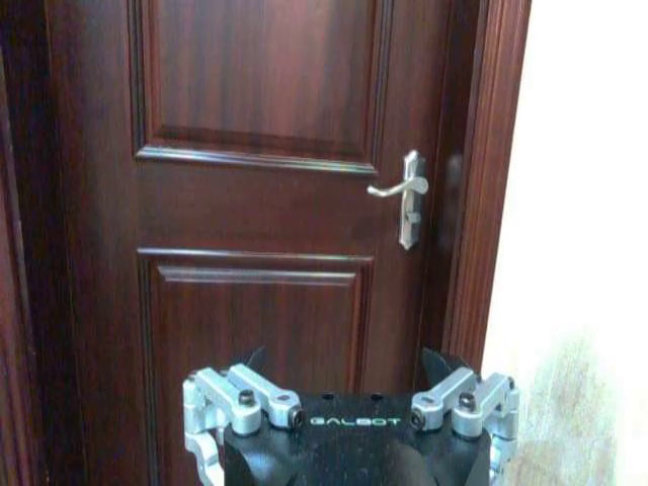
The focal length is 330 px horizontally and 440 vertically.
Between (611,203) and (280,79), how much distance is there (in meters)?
0.669

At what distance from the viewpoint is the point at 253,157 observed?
24.82 inches

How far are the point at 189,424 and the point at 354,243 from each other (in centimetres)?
53.7

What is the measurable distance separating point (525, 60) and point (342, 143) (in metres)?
0.340

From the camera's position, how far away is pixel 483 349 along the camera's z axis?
622mm

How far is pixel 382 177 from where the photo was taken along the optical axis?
0.672 metres

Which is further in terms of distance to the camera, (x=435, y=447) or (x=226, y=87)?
(x=226, y=87)

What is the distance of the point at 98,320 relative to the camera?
2.102ft

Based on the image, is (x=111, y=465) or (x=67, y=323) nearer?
(x=67, y=323)

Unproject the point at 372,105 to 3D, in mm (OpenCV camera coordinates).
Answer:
(84, -207, 645)

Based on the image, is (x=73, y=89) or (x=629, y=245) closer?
(x=73, y=89)

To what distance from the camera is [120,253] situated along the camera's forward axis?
2.051 ft

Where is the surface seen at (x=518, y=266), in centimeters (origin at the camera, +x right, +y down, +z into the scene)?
(37.2, 2.9, 64.5)

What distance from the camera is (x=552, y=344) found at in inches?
27.06

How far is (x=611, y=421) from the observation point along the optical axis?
74.4 centimetres

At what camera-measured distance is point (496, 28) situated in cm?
54.0

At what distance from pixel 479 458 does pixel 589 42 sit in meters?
0.705

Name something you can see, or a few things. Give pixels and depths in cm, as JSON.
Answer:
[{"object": "silver lever handle", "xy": [405, 191], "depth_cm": 66.7}, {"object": "dark wooden panelled door", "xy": [253, 203], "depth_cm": 64.5}]
